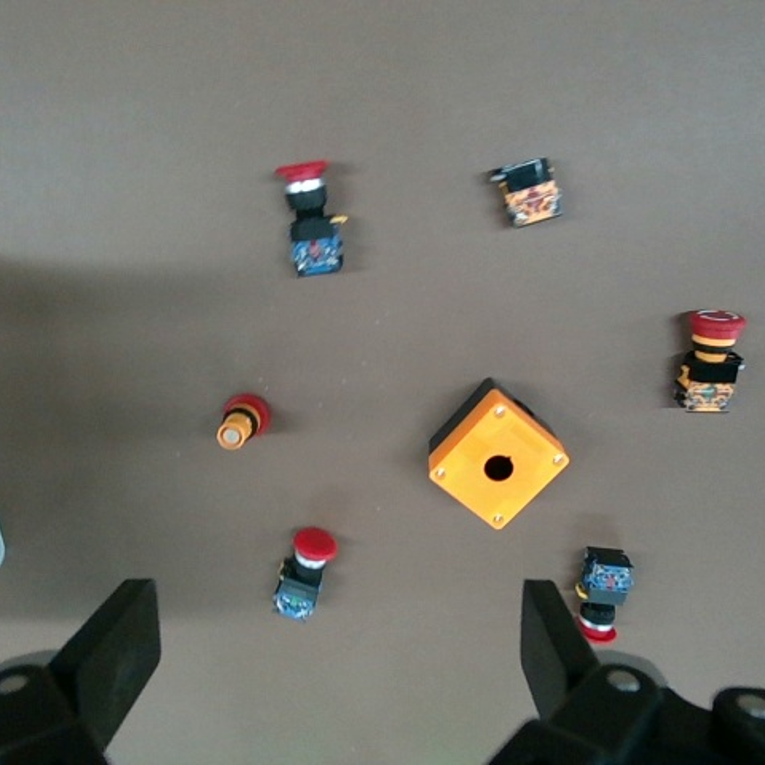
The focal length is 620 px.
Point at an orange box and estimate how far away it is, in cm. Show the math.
Pixel: (494, 455)
Edge pixels: (456, 499), (533, 414)
Apparent span = sqrt((533 - 456)**2 + (499 - 414)**2) = 115 px
Real span ~ 8.5 cm
Distance = focal length * real span / apparent span = 620 * 8.5 / 115 = 45.8 cm
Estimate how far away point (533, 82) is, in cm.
42.9
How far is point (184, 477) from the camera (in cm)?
53.8
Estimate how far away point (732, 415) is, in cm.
49.8
